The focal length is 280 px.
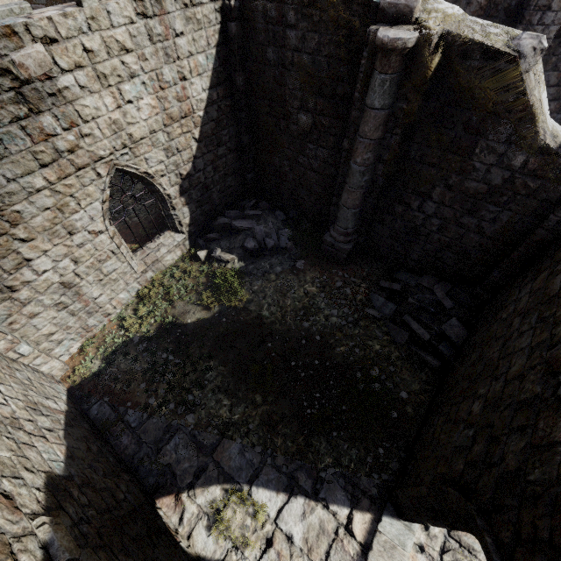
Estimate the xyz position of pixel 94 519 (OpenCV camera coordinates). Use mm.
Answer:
(-2685, 3443, 4043)

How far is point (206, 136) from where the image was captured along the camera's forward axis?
8.47 metres

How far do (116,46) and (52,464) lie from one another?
7649mm

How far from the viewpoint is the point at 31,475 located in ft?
12.3

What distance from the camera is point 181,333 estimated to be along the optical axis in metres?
8.56

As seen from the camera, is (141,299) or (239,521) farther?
(141,299)

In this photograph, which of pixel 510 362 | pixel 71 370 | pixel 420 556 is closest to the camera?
pixel 510 362

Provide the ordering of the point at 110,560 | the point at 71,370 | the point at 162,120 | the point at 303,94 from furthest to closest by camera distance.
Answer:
the point at 71,370 > the point at 303,94 > the point at 162,120 > the point at 110,560

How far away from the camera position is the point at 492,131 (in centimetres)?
575

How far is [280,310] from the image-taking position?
8883mm

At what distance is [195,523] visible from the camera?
601cm

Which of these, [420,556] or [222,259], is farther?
[222,259]

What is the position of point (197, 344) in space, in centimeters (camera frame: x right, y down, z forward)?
(-247, 192, 835)

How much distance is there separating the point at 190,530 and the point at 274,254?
7556mm

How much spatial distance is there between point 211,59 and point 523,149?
7574mm

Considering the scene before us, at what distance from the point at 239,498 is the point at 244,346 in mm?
3517

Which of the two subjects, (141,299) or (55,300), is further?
(141,299)

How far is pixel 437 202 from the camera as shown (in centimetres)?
724

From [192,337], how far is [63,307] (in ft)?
11.2

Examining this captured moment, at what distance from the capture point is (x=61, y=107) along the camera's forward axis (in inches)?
210

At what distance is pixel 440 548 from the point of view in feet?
19.0

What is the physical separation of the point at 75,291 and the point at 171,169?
4234 mm

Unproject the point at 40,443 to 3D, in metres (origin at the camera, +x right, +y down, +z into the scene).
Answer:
(-3.99, 2.71, 4.67)
